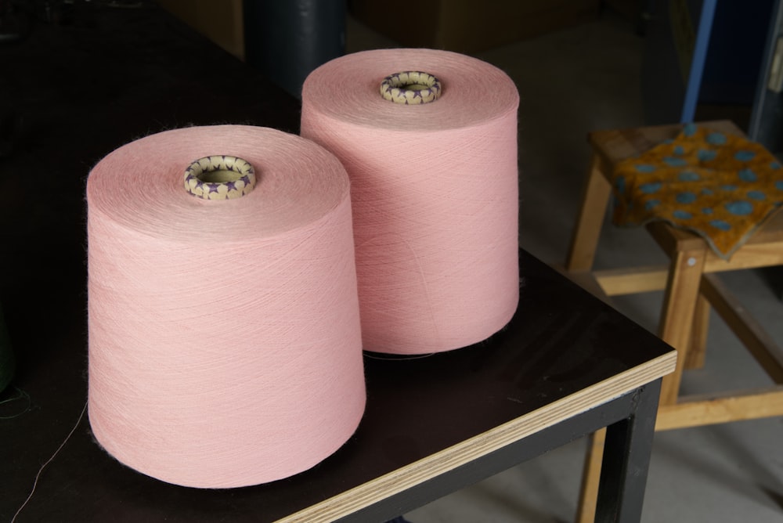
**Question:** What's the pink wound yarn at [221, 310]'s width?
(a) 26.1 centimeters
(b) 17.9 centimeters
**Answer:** (b)

